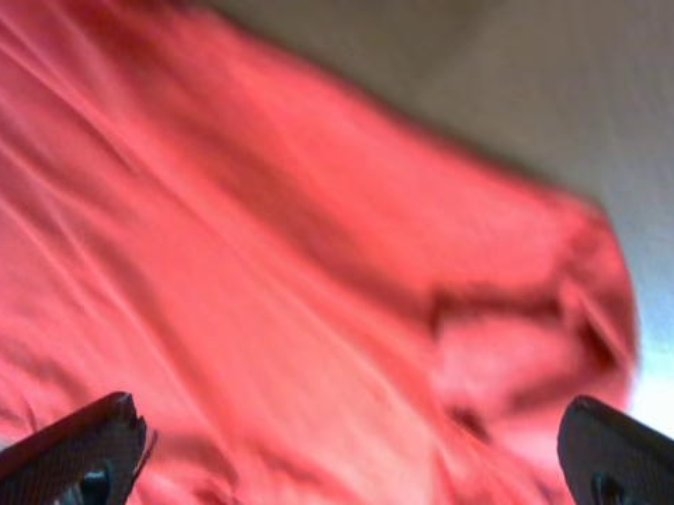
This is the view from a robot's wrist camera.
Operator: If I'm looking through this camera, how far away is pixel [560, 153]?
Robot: Roughly 6.4 in from the viewpoint.
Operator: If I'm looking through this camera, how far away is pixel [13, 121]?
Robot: Roughly 9.6 in from the viewpoint.
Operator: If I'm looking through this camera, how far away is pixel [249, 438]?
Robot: Roughly 10.7 in from the viewpoint.
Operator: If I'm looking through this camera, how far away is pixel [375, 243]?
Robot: Roughly 7.8 in from the viewpoint.
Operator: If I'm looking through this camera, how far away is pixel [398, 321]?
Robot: Roughly 8.2 in from the viewpoint.
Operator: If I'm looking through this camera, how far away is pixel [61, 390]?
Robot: Roughly 12.2 in from the viewpoint.
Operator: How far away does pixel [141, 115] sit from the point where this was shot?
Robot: 8.5 in from the camera.
